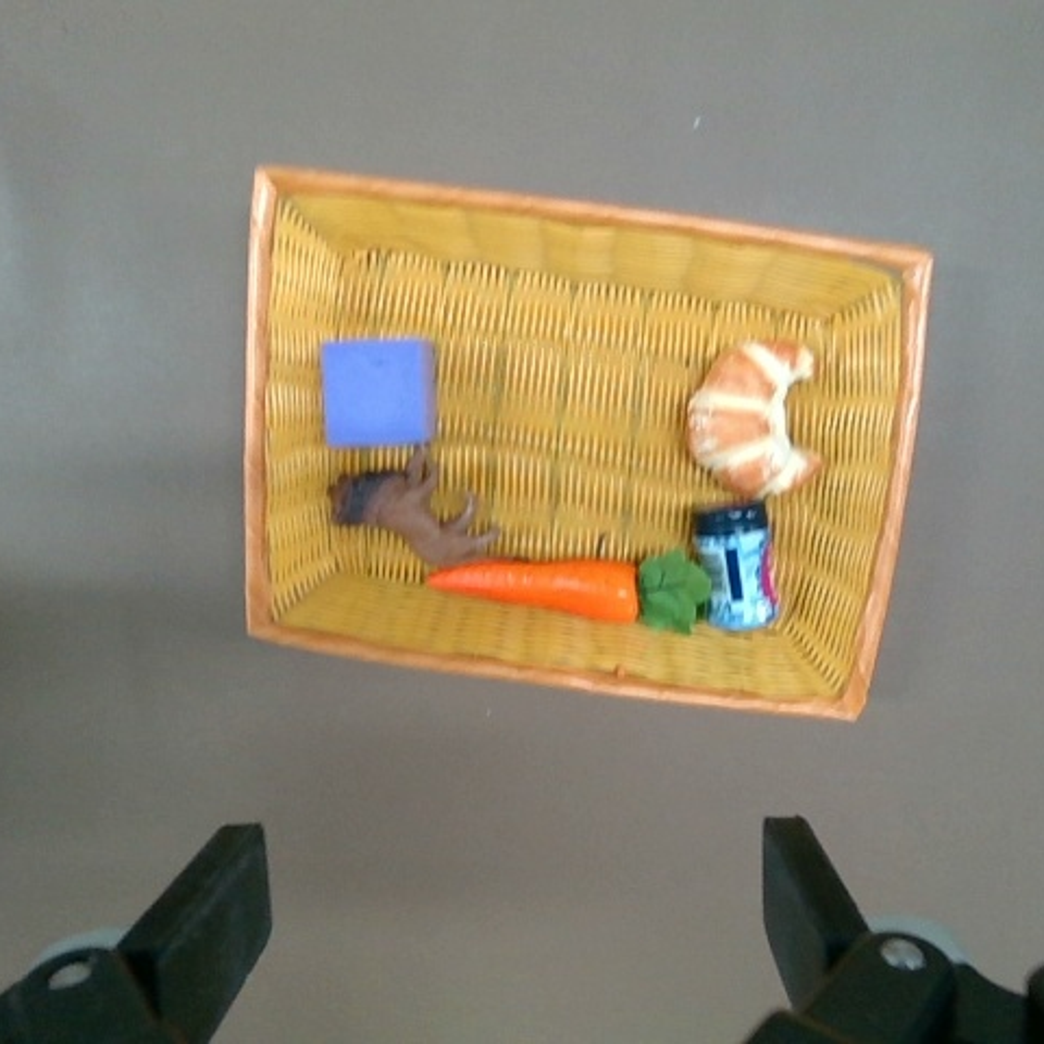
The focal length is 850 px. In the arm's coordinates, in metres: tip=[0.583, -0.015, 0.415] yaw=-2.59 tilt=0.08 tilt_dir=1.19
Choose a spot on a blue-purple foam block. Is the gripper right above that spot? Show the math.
Blue-purple foam block: at (379, 381)
Spot straight below the gripper: (592, 513)
Offset right in the picture ≈ -0.124 m
Offset up in the picture ≈ 0.089 m
Picture right, in the arm's axes = (cos(yaw), sin(yaw)) = (cos(-2.59), sin(-2.59)) = (-0.852, -0.524)
Picture up, in the arm's axes = (-sin(yaw), cos(yaw)) = (0.524, -0.852)
Move = offset right * picture right + offset up * picture up = -0.124 * (-0.852, -0.524) + 0.089 * (0.524, -0.852) = (0.152, -0.011) m
Goal = tip + move = (0.583, -0.015) + (0.152, -0.011) = (0.735, -0.026) m
Distance to move = sqrt(0.152^2 + (-0.011)^2) = 0.152 m
Lined up (within 0.02 m)? 0.152 >= 0.02, so no
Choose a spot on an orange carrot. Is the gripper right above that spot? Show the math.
Orange carrot: at (592, 588)
Spot straight below the gripper: (592, 513)
Offset right in the picture ≈ 0.001 m
Offset up in the picture ≈ -0.045 m
Picture right, in the arm's axes = (cos(yaw), sin(yaw)) = (cos(-2.59), sin(-2.59)) = (-0.852, -0.524)
Picture up, in the arm's axes = (-sin(yaw), cos(yaw)) = (0.524, -0.852)
Move = offset right * picture right + offset up * picture up = 0.001 * (-0.852, -0.524) + (-0.045) * (0.524, -0.852) = (-0.024, 0.038) m
Goal = tip + move = (0.583, -0.015) + (-0.024, 0.038) = (0.559, 0.023) m
Distance to move = sqrt((-0.024)^2 + 0.038^2) = 0.045 m
Lined up (within 0.02 m)? 0.045 >= 0.02, so no
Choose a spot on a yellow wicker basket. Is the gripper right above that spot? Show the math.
Yellow wicker basket: at (577, 320)
Spot straight below the gripper: (592, 513)
Offset right in the picture ≈ -0.009 m
Offset up in the picture ≈ 0.127 m
Picture right, in the arm's axes = (cos(yaw), sin(yaw)) = (cos(-2.59), sin(-2.59)) = (-0.852, -0.524)
Picture up, in the arm's axes = (-sin(yaw), cos(yaw)) = (0.524, -0.852)
Move = offset right * picture right + offset up * picture up = -0.009 * (-0.852, -0.524) + 0.127 * (0.524, -0.852) = (0.074, -0.103) m
Goal = tip + move = (0.583, -0.015) + (0.074, -0.103) = (0.657, -0.118) m
Distance to move = sqrt(0.074^2 + (-0.103)^2) = 0.127 m
Lined up (within 0.02 m)? 0.127 >= 0.02, so no
